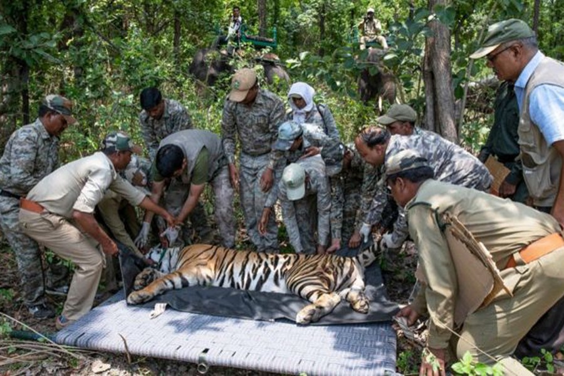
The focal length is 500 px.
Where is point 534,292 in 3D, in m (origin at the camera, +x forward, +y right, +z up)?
(3.03, 1.52, -0.63)

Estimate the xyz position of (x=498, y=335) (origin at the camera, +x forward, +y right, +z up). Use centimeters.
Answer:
(310, 134, -91)

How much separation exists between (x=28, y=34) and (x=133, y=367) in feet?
14.3

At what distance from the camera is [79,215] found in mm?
4371

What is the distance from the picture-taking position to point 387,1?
1591cm

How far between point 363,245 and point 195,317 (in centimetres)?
198

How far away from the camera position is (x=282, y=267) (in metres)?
5.27

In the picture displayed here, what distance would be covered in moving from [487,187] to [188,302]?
295cm

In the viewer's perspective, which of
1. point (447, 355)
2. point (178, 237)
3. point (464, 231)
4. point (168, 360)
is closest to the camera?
point (464, 231)

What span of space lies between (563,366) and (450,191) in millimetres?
1656

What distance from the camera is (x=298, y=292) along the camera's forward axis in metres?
4.89

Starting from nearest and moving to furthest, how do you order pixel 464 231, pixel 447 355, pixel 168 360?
pixel 464 231 < pixel 447 355 < pixel 168 360

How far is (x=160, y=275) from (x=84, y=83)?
3006mm

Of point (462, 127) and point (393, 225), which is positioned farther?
point (462, 127)

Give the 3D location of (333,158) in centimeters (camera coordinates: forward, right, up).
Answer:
(546, 56, 32)

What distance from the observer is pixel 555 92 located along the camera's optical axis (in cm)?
328

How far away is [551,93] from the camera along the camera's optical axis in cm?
328

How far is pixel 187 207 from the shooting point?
539 centimetres

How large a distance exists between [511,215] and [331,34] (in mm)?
16749

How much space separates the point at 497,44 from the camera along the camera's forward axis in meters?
3.48

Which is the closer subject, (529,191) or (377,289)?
(529,191)

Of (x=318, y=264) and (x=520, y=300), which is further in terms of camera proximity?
(x=318, y=264)

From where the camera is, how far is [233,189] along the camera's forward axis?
19.2 ft
